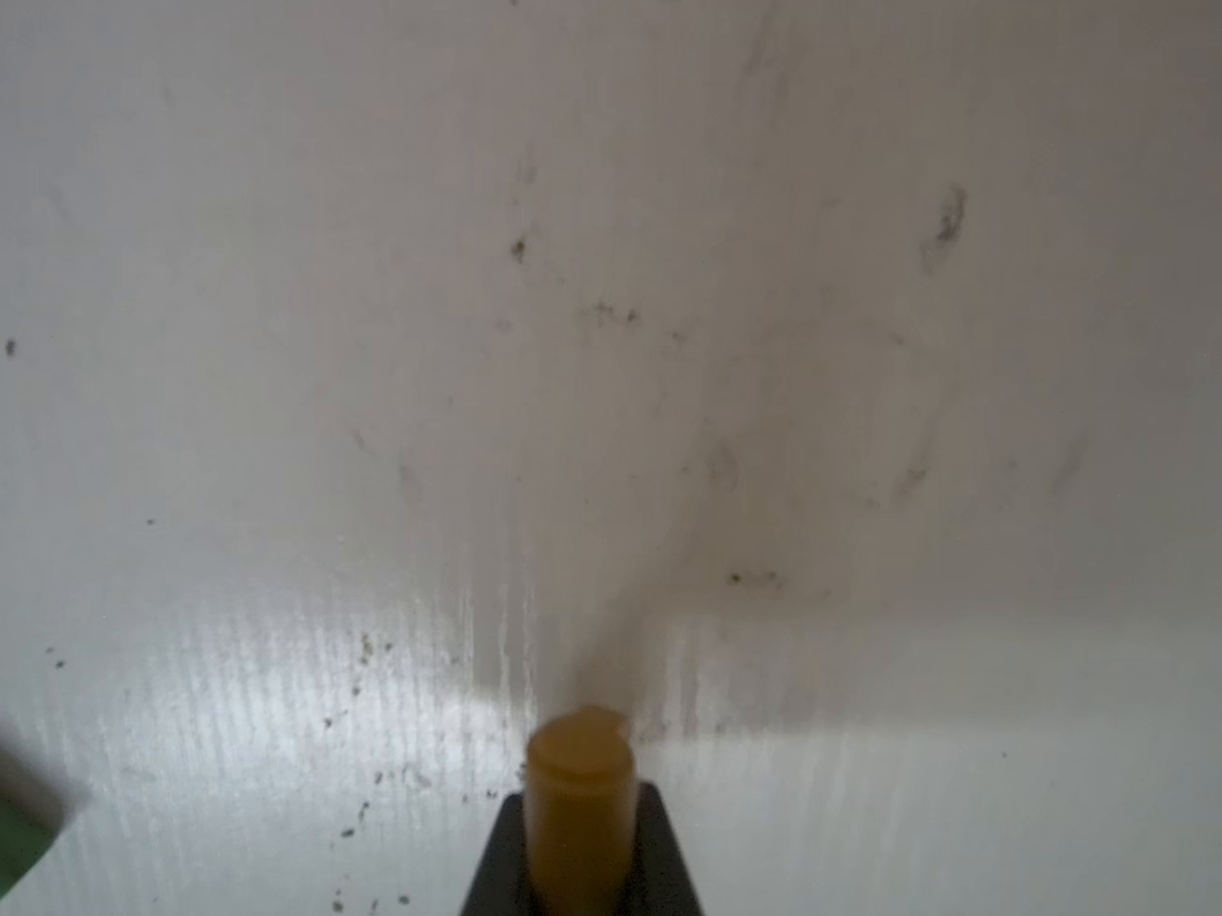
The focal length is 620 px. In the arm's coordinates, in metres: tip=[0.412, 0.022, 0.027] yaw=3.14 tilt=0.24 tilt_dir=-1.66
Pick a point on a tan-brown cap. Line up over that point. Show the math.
Tan-brown cap: pixel (577, 828)
Where the gripper would land: (567, 826)
Error right in the picture: about 0.001 m
Error up in the picture: about 0.011 m
Picture right, in the arm's axes = (cos(yaw), sin(yaw)) = (cos(3.14), sin(3.14)) = (-1.000, 0.002)
Picture up, in the arm's axes = (-sin(yaw), cos(yaw)) = (-0.002, -1.000)
Move = error right * picture right + error up * picture up = 0.001 * (-1.000, 0.002) + 0.011 * (-0.002, -1.000) = (-0.001, -0.011) m
New position = tip + move = (0.412, 0.022) + (-0.001, -0.011) = (0.411, 0.011) m
Length of the move = sqrt((-0.001)^2 + (-0.011)^2) = 0.011 m
Already lined up (within 0.02 m)? 0.011 < 0.02, so yes
